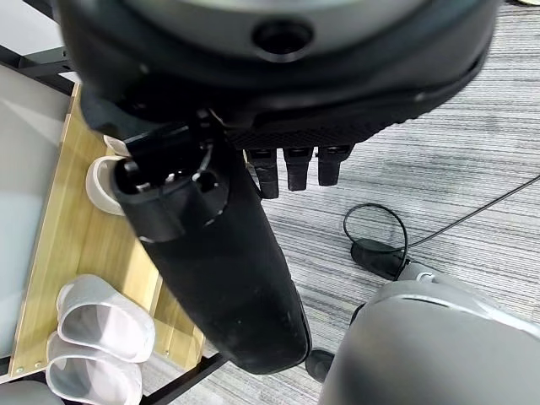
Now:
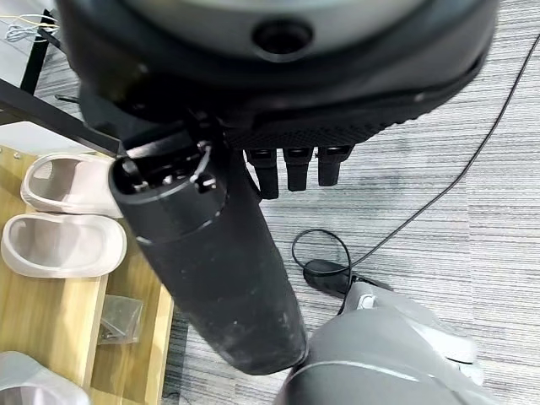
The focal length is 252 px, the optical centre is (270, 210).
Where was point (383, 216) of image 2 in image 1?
[452, 200]
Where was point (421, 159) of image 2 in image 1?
[509, 143]
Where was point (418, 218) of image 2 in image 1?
[492, 207]
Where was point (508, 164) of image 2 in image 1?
out of view
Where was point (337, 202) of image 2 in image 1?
[401, 179]
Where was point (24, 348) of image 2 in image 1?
[101, 273]
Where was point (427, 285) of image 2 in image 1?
[487, 279]
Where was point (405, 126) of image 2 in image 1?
[498, 102]
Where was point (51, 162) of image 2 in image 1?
hidden
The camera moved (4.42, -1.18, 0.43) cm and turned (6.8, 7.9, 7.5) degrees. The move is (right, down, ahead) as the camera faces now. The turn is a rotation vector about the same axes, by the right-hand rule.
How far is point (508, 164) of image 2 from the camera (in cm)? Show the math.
In image 1: out of view, so can't triangulate
Depth: about 51.3 cm
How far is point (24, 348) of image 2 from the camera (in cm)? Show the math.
In image 1: (101, 273)
Lens distortion: too large to triangulate
Depth: about 40.2 cm
